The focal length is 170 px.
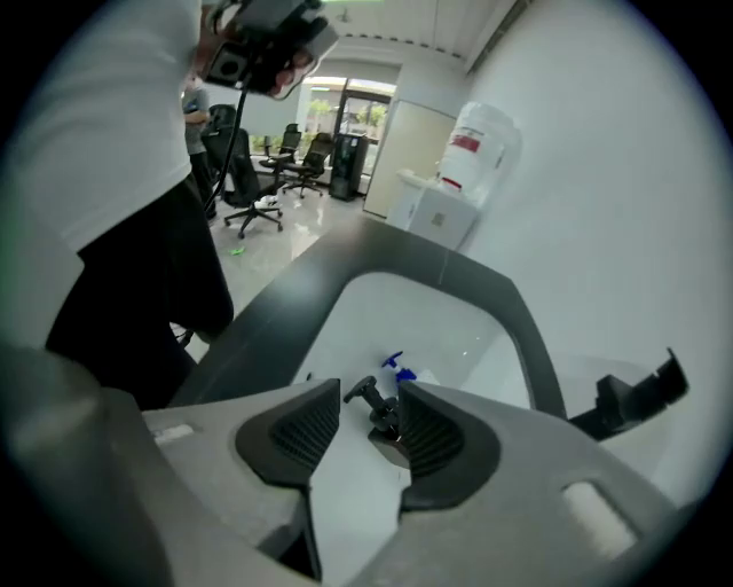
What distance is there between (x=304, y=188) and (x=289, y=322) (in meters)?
3.650

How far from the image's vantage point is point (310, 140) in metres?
2.595

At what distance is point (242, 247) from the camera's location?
147.0cm

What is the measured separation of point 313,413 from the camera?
0.074 m

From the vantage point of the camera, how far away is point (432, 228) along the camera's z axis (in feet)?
2.648

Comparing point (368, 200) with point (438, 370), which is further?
point (368, 200)

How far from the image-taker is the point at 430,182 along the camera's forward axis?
72.1 centimetres

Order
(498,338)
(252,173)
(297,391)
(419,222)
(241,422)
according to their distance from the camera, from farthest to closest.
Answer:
(252,173), (419,222), (498,338), (297,391), (241,422)

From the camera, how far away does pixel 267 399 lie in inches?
2.58

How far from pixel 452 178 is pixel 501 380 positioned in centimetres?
84.7

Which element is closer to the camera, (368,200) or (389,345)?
(389,345)

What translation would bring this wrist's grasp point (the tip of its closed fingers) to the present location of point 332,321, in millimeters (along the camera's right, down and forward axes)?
(-34, -20, 94)

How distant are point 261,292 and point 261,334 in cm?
5.3

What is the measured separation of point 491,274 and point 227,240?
218.4 cm

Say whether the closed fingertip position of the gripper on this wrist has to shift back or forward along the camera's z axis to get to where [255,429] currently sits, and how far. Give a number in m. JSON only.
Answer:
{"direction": "back", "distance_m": 0.062}

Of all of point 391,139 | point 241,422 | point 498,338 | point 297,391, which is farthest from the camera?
point 391,139

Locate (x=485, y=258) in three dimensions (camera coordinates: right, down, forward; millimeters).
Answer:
(452, -135, 581)

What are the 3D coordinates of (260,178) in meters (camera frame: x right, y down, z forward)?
(-1.177, -1.270, 1.508)

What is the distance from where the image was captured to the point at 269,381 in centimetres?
12.3

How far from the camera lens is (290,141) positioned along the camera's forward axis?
2.377m

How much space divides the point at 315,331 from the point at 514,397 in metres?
0.292

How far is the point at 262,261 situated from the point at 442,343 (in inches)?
62.77

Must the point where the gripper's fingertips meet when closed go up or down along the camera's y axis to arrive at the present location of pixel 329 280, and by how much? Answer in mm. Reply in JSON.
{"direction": "up", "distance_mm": 71}

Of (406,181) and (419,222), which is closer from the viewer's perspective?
(419,222)

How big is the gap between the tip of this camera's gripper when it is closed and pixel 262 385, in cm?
8.3

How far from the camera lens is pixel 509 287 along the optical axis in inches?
14.26

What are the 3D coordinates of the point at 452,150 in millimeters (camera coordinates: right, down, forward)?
(397, -664, 615)
